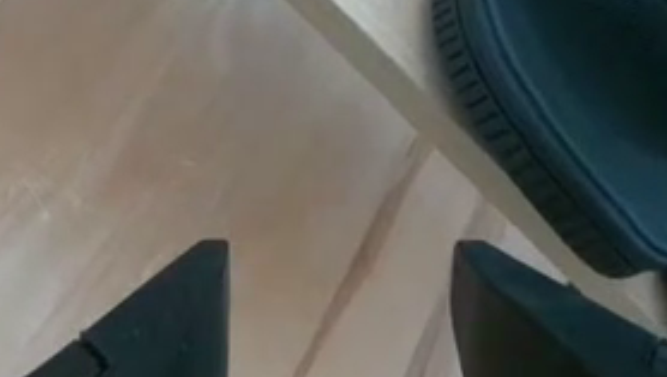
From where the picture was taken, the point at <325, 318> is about 0.335 metres away.
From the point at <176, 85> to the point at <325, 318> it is 0.119 metres.
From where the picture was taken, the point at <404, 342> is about 0.354 metres away.
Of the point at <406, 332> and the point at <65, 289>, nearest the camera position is the point at <65, 289>.
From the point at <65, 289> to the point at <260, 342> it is 0.080 metres.
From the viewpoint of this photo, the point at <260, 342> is 0.314 metres away.
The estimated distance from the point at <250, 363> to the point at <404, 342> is 0.078 metres.
